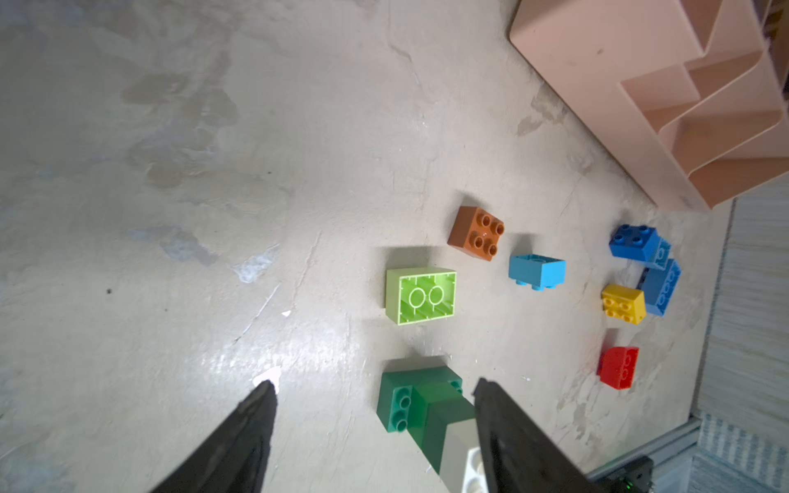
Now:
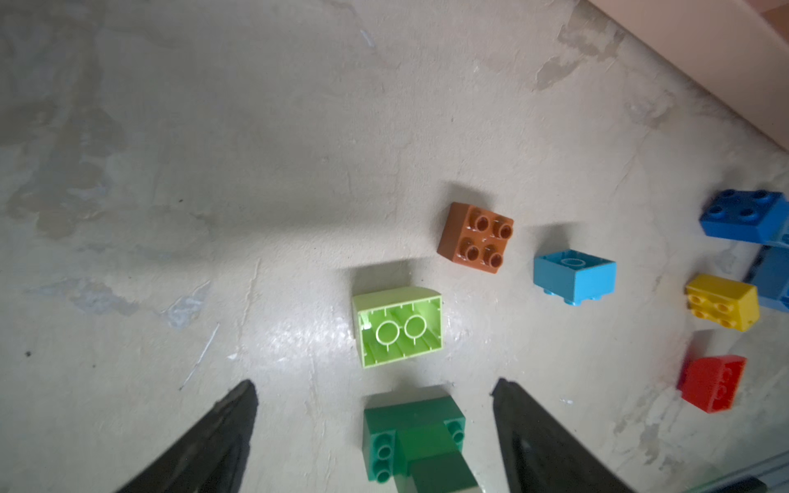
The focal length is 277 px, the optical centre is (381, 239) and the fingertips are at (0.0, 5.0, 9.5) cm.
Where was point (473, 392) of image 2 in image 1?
[463, 364]
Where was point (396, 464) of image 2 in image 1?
[411, 415]
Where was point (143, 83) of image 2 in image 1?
[259, 77]
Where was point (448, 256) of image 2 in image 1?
[458, 244]
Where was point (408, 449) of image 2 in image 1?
[424, 398]
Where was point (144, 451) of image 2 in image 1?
[192, 401]
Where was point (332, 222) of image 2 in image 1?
[378, 208]
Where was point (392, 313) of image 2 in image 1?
[421, 281]
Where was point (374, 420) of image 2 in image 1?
[391, 381]
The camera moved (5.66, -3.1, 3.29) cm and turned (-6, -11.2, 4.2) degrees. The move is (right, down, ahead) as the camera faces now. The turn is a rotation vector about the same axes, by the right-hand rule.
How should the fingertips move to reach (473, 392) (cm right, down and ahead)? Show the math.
Match in image 1: (463, 364)
Lens distortion: small
Corrected for the turn = (463, 364) rotated by (6, 11.2, -4.2) degrees = (530, 331)
Disparity in y = 331 - 392 = -61 px
Pixels from centre = 331 - 239 = 92 px
Depth = (focal length * move down - pixels from centre * move ahead) / disparity = (277 * (-3.1) - 92 * 3.29) / (-61) = (-858.7 - 302.68) / (-61) = -1161.38 / (-61) = 19.0 cm
Right of the camera ≈ 6.3 cm
Down from the camera ≈ 9.9 cm
Offset = (right, down, depth) - fingertips = (6.3, 9.9, 19.0) - (0.0, 5.0, 9.5) = (6.3, 4.9, 9.5) cm
Would the fingertips close on that exact spot? no
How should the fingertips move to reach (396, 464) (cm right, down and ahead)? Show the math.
Match in image 1: (411, 415)
Lens distortion: small
Corrected for the turn = (411, 415) rotated by (6, 11.2, -4.2) degrees = (476, 379)
Disparity in y = 379 - 464 = -85 px
Pixels from centre = 379 - 239 = 140 px
Depth = (focal length * move down - pixels from centre * move ahead) / disparity = (277 * (-3.1) - 140 * 3.29) / (-85) = (-858.7 - 460.6) / (-85) = -1319.3 / (-85) = 15.5 cm
Right of the camera ≈ 0.8 cm
Down from the camera ≈ 11.8 cm
Offset = (right, down, depth) - fingertips = (0.8, 11.8, 15.5) - (0.0, 5.0, 9.5) = (0.8, 6.8, 6.0) cm
Would the fingertips close on that exact spot? no
